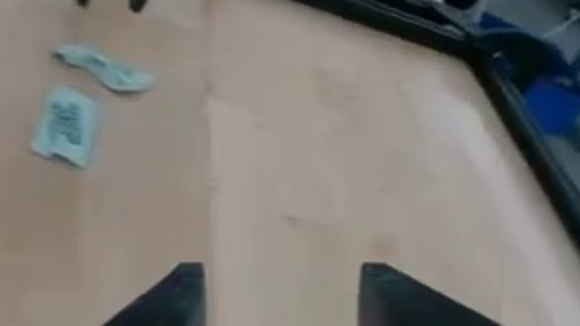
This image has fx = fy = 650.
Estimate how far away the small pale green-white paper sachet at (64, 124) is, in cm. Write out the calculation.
Physical size ≈ 3.1 cm
Endpoints: (42, 117), (94, 134)
Size in pixels = √((94 - 42)² + (134 - 117)²) = 55 px
Distance from the camera = focal length × physical size / size in pixels = 650 × 3.1 / 55 = 36.6 cm
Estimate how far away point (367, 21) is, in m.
0.65
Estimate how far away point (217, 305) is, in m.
0.32
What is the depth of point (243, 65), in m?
0.51
